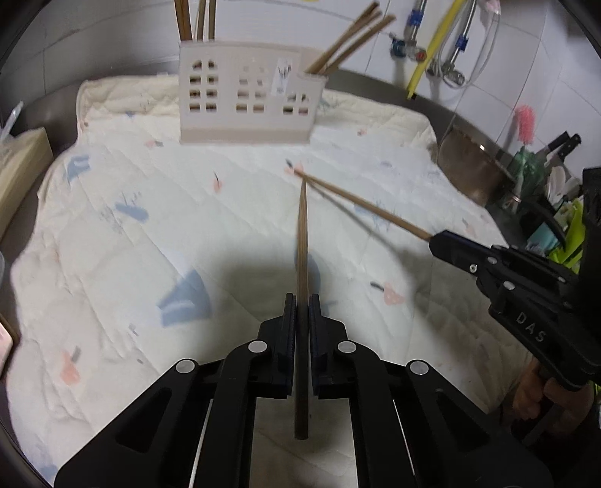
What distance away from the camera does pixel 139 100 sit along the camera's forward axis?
251 millimetres

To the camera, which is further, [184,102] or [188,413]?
[184,102]

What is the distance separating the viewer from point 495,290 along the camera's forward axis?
0.293 feet

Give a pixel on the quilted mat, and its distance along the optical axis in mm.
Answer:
(130, 232), 169 mm

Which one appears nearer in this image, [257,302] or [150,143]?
[257,302]

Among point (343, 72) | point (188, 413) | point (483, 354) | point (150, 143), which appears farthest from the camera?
point (343, 72)

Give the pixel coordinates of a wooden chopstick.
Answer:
(301, 239)

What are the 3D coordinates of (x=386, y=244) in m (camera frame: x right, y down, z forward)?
(0.087, 0.000, 0.225)

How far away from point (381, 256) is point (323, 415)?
0.490ft

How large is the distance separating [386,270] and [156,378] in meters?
0.203

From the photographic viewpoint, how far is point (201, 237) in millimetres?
184

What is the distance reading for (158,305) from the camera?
13.9cm

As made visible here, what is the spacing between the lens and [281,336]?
0.085m

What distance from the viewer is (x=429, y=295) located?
7.64 inches

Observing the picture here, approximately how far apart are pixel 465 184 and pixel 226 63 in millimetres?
434

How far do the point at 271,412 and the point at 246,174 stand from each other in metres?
0.230

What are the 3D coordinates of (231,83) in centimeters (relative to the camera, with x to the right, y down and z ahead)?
(-8.4, -19.1, 22.3)

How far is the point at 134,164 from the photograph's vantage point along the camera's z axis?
0.735 ft

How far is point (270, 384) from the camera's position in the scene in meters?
0.063
